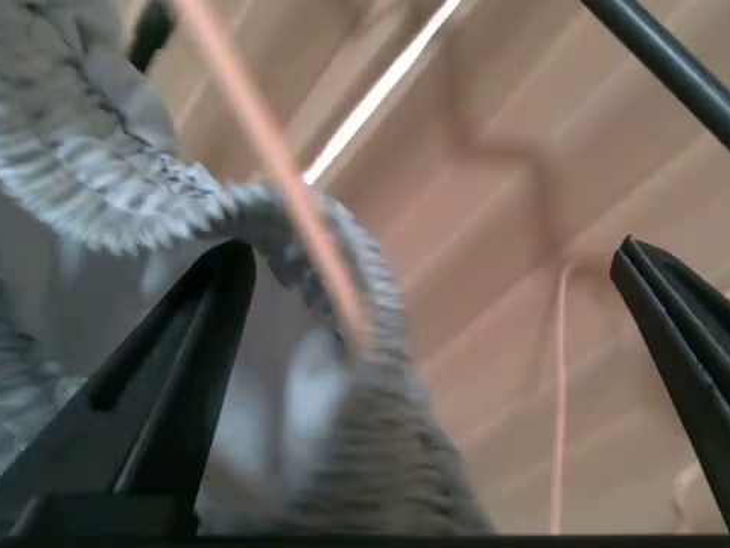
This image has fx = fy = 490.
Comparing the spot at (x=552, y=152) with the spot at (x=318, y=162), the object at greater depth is the spot at (x=318, y=162).
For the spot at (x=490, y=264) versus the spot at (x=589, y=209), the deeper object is the spot at (x=490, y=264).
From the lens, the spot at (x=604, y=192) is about 47 cm away.
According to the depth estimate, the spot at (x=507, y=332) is 58 cm from the camera.
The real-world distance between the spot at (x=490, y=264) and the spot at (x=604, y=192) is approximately 14 cm.
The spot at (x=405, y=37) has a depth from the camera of 53 cm.
